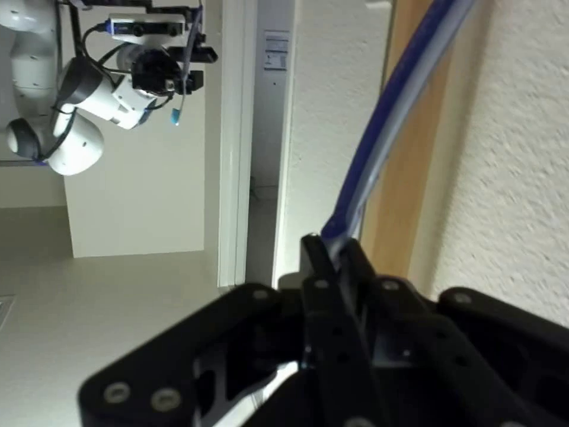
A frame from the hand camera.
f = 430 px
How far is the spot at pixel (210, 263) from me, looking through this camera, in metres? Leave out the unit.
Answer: 2.569
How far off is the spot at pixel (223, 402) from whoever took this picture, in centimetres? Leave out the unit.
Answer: 10.7
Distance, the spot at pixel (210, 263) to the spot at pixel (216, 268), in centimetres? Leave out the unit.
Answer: 22.5
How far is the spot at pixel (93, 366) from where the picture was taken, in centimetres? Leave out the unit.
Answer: 192.6
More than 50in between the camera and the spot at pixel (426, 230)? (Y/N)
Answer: N
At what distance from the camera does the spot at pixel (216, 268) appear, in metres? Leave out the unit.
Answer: 2.355
